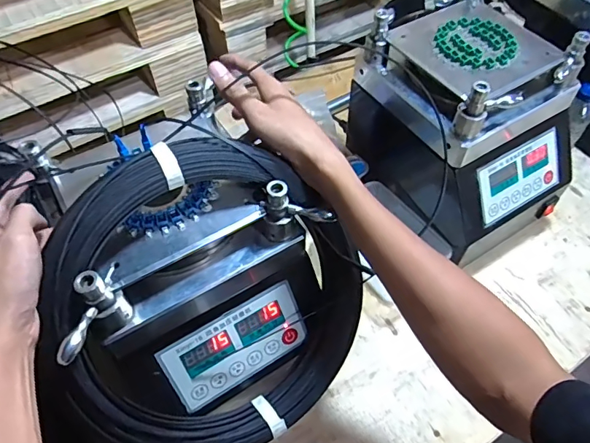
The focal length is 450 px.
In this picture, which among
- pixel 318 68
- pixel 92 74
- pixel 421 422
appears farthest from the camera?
pixel 318 68

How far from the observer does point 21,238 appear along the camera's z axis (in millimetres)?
361

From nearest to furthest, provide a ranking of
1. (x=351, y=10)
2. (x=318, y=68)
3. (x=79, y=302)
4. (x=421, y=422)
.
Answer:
(x=79, y=302), (x=421, y=422), (x=318, y=68), (x=351, y=10)

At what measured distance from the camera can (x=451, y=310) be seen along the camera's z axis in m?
0.369

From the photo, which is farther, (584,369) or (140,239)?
(584,369)

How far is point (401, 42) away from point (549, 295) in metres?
0.433

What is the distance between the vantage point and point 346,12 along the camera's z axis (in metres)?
1.213

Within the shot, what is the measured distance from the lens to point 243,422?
459mm

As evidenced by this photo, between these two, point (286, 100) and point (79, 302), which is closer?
point (79, 302)

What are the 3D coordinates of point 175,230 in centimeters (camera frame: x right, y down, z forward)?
(-11.0, 0.9, 42.1)

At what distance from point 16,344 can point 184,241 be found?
14.8 cm

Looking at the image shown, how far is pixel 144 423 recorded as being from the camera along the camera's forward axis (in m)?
0.418

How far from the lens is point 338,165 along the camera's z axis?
39.9cm

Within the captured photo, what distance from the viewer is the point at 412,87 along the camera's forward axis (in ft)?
1.931

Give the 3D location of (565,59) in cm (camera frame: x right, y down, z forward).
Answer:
(34.0, -20.3, 56.0)

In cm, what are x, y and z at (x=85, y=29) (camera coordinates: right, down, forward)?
(-41.8, -38.3, 92.4)

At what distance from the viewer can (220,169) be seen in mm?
407

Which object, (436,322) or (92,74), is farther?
(92,74)

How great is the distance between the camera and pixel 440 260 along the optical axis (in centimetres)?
38.0

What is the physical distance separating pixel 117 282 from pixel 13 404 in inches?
4.45

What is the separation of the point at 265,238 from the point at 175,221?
0.295ft

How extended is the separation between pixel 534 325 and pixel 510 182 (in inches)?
8.52

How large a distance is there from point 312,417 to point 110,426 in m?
0.271
